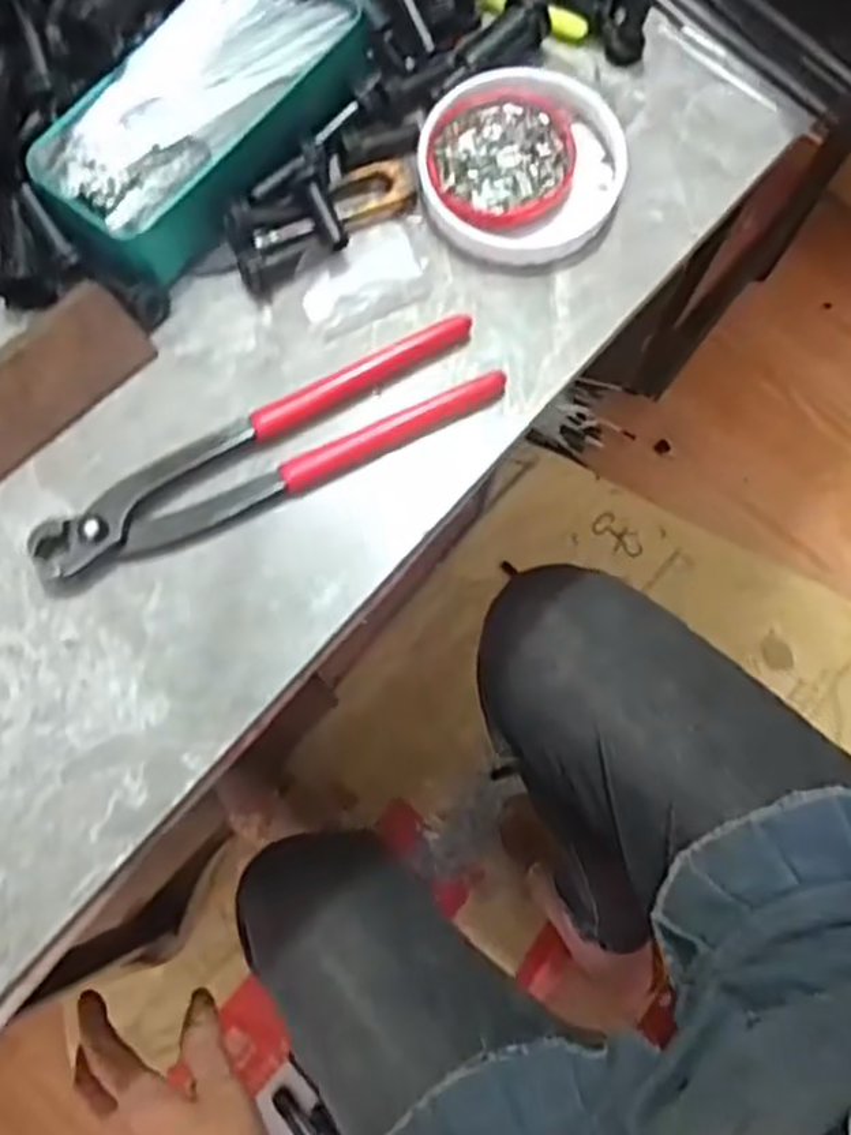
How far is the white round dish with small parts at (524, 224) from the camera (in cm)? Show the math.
Edges: (417, 167), (627, 167)
Actual span across the view ≈ 9.3 cm
Span in the image = 627 - 417 = 210 px
Focal length ≈ 890 px
Depth = focal length · actual span / span in the image = 890 · 9.3 / 210 = 39.4 cm
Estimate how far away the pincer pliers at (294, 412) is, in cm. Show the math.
Edges: (45, 587), (502, 370)
Actual span across the view ≈ 20.8 cm
Span in the image = √((502 - 45)² + (587 - 370)²) = 506 px
Depth = focal length · actual span / span in the image = 890 · 20.8 / 506 = 36.6 cm
